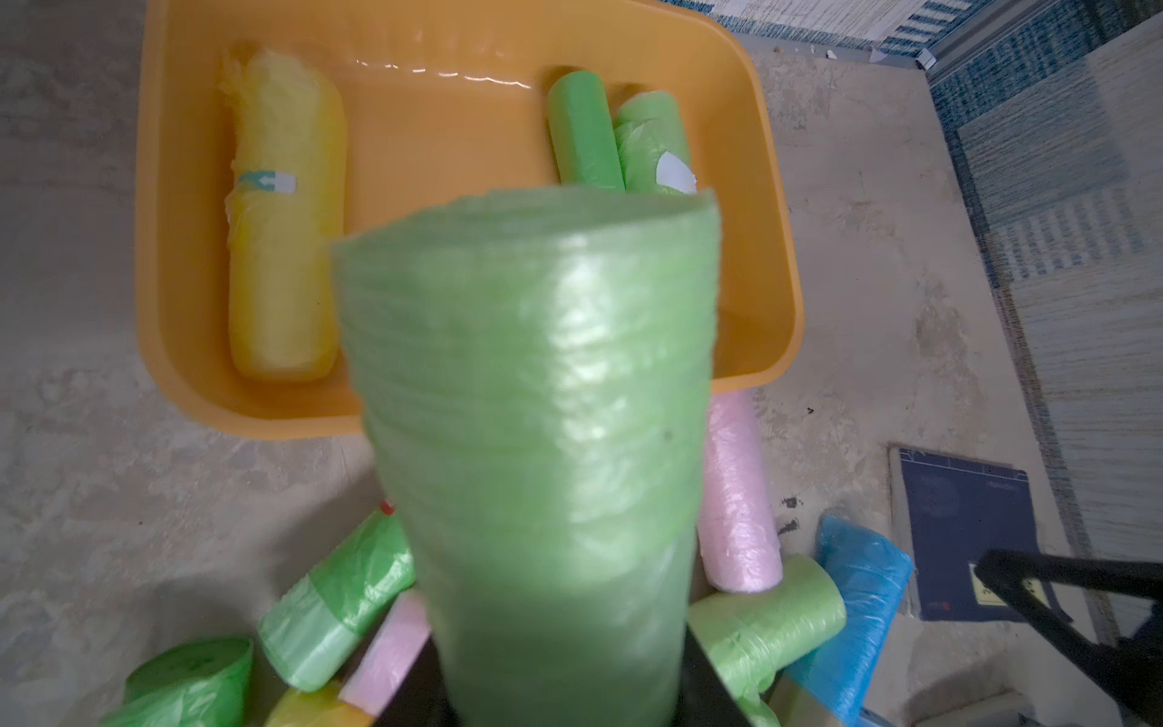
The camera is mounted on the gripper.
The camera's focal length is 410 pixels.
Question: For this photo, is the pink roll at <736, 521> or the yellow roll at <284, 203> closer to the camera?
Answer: The yellow roll.

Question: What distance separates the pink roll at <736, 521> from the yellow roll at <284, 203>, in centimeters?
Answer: 30.7 cm.

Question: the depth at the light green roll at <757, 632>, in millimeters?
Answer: 247 mm.

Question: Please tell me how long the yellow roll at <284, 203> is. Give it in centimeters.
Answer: 15.7 cm.

